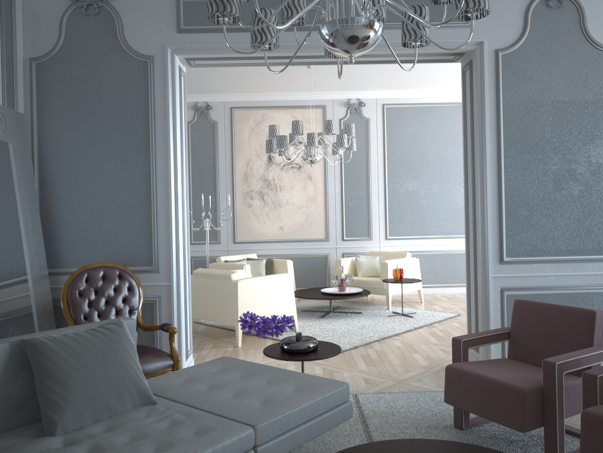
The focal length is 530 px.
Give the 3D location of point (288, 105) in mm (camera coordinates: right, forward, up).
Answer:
(-175, 7173, 1633)

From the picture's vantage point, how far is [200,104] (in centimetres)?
715

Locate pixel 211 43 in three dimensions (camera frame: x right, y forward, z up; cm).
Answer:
(-60, 353, 122)

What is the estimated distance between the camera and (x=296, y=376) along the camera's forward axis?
7.97 feet

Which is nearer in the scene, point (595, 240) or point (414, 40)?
point (414, 40)

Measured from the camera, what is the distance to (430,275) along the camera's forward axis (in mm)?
7247

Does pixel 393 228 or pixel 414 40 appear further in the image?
pixel 393 228

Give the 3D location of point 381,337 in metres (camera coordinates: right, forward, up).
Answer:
(0.70, 4.70, -0.97)

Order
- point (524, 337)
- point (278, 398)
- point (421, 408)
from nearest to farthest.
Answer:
point (278, 398) → point (524, 337) → point (421, 408)

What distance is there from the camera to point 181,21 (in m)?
3.52

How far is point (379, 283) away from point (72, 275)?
3.69 meters

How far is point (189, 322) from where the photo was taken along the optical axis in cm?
380

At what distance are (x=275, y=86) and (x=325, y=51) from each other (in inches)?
181

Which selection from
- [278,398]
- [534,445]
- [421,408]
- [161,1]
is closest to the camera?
[278,398]

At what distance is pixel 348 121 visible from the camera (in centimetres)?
719

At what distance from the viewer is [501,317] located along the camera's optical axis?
3.60m

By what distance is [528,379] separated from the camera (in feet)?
7.68

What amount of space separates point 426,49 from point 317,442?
2.55m

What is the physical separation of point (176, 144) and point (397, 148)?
4.27m

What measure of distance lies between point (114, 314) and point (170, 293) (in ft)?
1.31

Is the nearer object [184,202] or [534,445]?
[534,445]

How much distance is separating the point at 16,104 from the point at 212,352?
233cm

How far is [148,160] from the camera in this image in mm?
3540
